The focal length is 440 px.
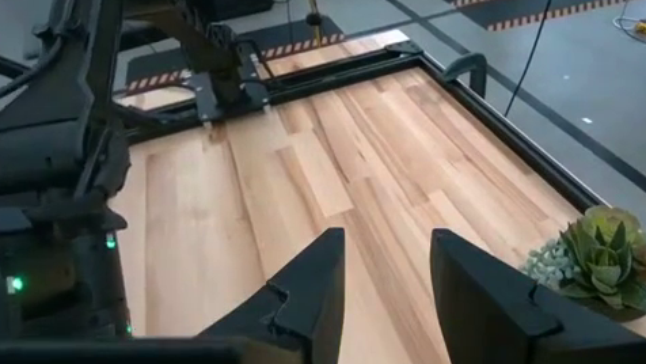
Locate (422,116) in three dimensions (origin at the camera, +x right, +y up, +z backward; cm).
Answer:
(16.9, 11.1, -73.0)

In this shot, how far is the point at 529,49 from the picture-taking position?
8.772 feet

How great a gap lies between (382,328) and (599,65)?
2.662m

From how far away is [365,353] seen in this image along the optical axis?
17.25 inches

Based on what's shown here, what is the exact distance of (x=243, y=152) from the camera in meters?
0.718

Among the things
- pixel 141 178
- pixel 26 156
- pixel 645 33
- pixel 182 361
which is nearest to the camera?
pixel 182 361

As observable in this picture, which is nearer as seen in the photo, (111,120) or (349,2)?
(111,120)

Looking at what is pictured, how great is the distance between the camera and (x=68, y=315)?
27.6 cm

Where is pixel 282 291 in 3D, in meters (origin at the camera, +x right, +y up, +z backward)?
(-0.006, -0.018, -0.072)

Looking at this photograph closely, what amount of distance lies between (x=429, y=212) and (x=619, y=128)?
1.963 meters

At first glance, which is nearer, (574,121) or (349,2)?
(574,121)

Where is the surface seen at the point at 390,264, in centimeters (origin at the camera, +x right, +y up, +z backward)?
(8.0, -9.6, -51.4)

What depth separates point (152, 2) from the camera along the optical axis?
0.447 metres

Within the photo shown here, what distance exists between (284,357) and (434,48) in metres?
3.019

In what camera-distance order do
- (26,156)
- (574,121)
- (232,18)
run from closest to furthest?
1. (26,156)
2. (574,121)
3. (232,18)

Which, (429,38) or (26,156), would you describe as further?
(429,38)

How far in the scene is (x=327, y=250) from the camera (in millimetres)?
90

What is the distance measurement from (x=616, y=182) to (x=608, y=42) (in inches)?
53.99

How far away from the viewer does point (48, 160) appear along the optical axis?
0.939ft

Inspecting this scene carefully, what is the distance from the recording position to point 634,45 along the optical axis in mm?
2576

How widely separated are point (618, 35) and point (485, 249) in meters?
2.963

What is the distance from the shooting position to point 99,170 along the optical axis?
291mm

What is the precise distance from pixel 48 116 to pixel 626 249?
45.7 cm
